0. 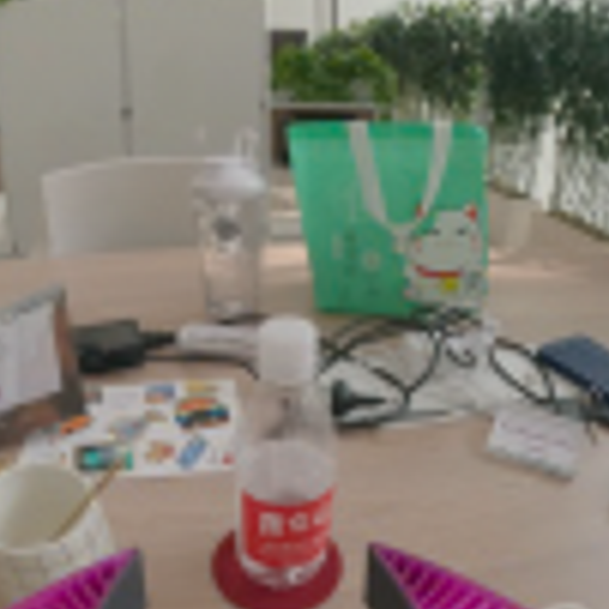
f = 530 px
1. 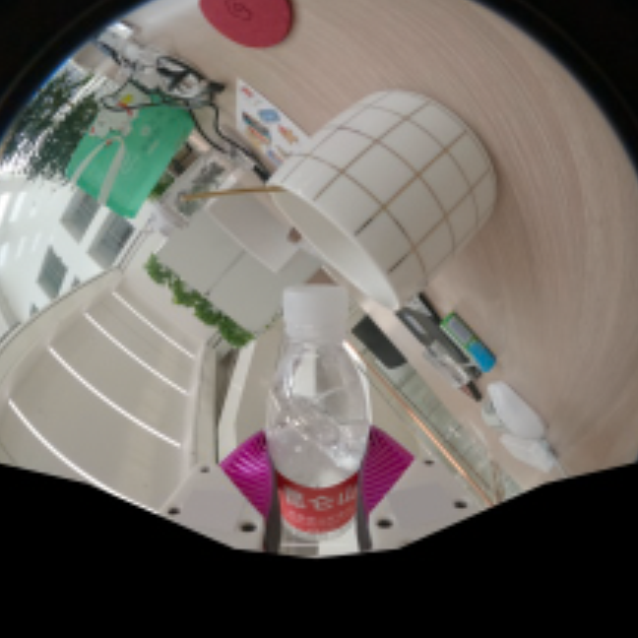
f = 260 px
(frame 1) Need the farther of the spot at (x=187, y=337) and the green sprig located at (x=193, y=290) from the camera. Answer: The spot at (x=187, y=337) sits farther back.
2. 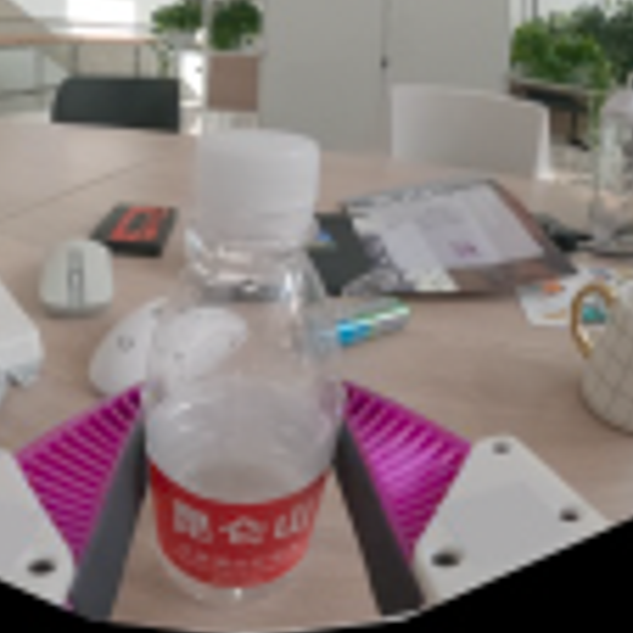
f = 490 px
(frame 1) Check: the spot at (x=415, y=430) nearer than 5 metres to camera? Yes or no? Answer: yes
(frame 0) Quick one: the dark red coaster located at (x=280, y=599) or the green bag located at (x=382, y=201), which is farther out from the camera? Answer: The green bag, I'd say.
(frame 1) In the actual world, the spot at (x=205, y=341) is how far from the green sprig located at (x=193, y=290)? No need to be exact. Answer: About 4.61 metres.
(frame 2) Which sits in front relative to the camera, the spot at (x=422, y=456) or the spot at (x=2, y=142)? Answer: That's the spot at (x=422, y=456).
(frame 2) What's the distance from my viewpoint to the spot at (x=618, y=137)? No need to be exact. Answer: That's 0.54 metres.
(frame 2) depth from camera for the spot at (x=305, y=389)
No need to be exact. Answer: Estimated at 0.11 metres.
